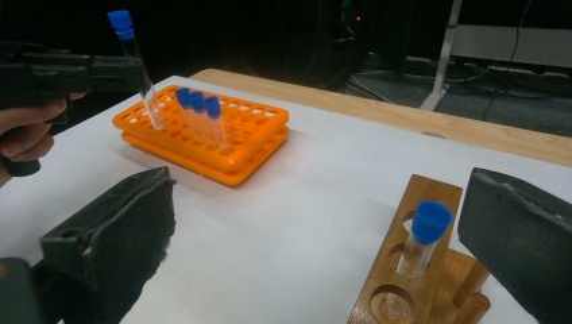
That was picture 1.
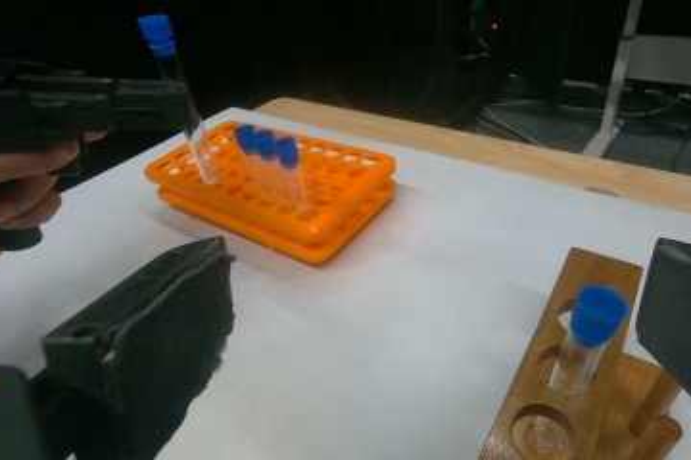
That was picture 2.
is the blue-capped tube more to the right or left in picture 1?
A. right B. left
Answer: B
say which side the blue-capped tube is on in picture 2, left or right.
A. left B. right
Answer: A
